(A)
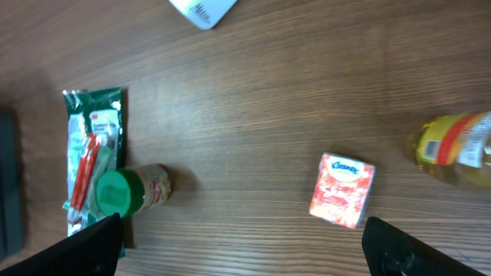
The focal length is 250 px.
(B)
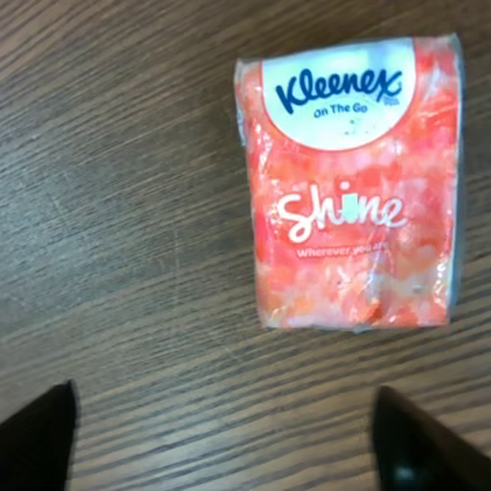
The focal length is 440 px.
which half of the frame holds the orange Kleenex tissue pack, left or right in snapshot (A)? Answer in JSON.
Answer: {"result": "right"}
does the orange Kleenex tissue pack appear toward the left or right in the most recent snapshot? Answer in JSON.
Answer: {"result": "right"}
